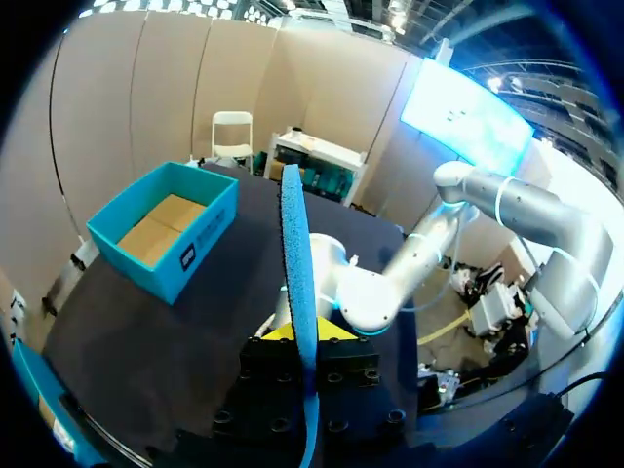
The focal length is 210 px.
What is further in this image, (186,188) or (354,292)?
(186,188)

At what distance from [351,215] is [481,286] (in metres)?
2.126

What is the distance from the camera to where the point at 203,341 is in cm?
35.5

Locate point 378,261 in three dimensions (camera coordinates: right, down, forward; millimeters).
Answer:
(240, 80, 695)

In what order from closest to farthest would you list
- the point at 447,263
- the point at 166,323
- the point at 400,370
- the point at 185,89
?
the point at 166,323, the point at 400,370, the point at 185,89, the point at 447,263

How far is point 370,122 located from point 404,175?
626 mm

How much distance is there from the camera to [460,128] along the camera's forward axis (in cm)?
108.6

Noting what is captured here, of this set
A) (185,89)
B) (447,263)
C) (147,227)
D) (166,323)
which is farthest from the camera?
(447,263)

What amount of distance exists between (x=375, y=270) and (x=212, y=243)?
0.517 m

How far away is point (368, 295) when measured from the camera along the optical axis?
1.155 ft

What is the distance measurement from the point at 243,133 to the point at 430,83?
2.022 metres

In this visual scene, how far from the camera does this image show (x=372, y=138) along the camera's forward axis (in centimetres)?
181.2

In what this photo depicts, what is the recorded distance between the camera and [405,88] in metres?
1.388

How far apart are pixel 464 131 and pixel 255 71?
214.5cm

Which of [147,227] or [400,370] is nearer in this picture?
[400,370]

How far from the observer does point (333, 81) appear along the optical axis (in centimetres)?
159.3

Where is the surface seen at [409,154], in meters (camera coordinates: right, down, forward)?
(0.945, -0.810, 1.701)

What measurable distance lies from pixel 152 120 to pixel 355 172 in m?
1.975

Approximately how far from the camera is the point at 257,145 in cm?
227.6

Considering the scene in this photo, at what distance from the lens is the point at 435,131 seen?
48.27 inches

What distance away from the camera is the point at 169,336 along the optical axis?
331mm

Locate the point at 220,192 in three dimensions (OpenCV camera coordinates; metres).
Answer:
(-0.281, -0.145, 0.592)

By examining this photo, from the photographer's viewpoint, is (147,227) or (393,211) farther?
(393,211)
